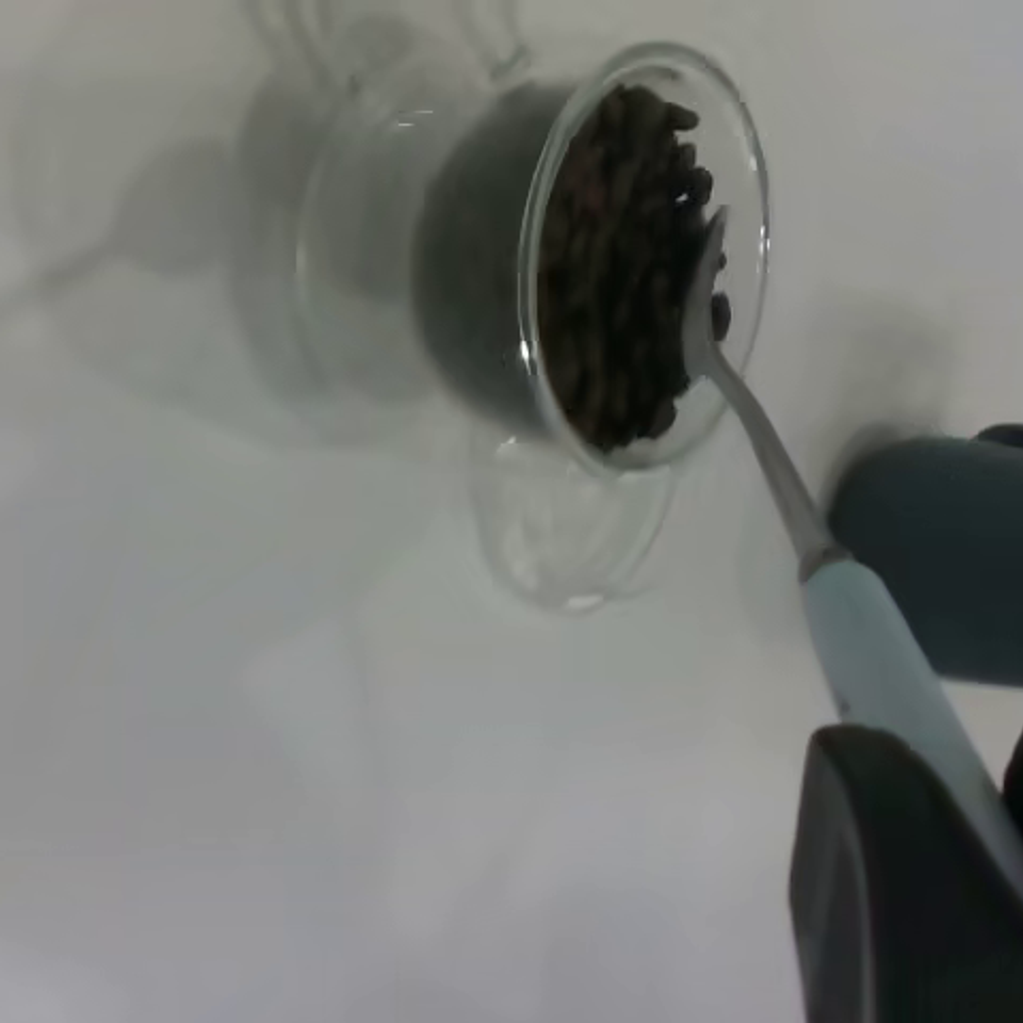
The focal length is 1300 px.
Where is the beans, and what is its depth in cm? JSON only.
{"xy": [604, 280], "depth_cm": 27.4}
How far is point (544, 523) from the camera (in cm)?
39.5
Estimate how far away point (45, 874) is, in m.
0.29
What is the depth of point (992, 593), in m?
0.47
